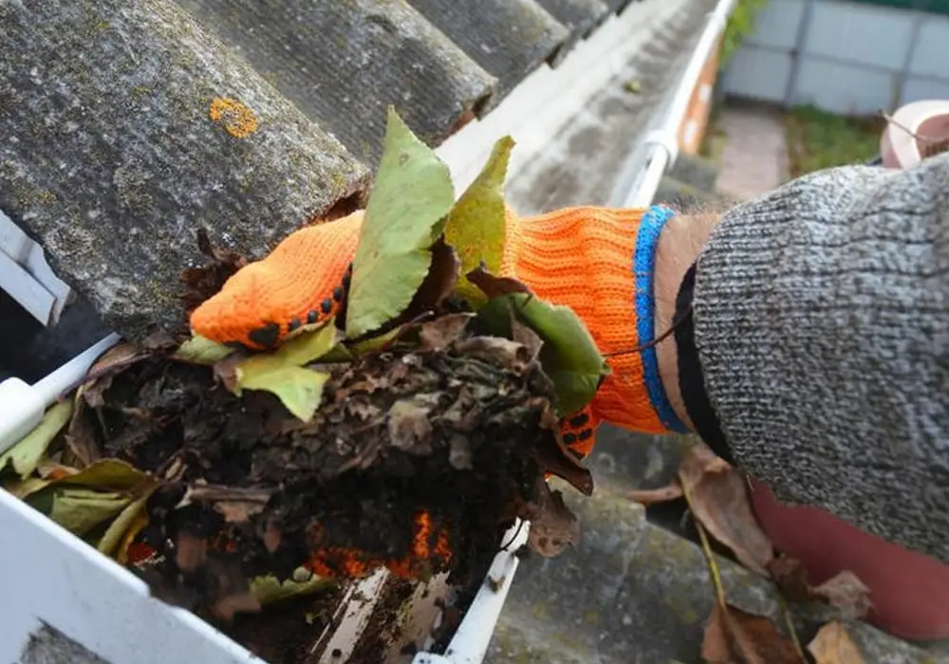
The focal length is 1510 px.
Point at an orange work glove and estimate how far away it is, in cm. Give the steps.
Position in the image: (532, 256)
Edge pixels: (206, 302), (650, 309)
Apparent span = sqrt((650 - 206)^2 + (309 - 302)^2) = 444 px
Real span: about 18.4 cm
Distance from the camera = focal length * real span / apparent span = 1510 * 18.4 / 444 = 62.6 cm
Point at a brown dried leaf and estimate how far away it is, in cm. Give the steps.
Position in the image: (725, 507)
Edge pixels: (689, 450), (767, 575)
Apparent span = sqrt((767 - 689)^2 + (575 - 450)^2) = 147 px
Real span: about 8.9 cm
Distance from the camera = focal length * real span / apparent span = 1510 * 8.9 / 147 = 91.4 cm
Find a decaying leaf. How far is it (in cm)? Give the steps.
Position in the image: (397, 229)
Edge pixels: (370, 331), (419, 141)
Apparent span = sqrt((419 - 370)^2 + (331 - 141)^2) = 196 px
Real span: about 7.2 cm
Distance from the camera = focal length * real span / apparent span = 1510 * 7.2 / 196 = 55.5 cm
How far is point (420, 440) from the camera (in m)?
0.517
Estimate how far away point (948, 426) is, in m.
0.524
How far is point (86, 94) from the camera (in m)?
0.611
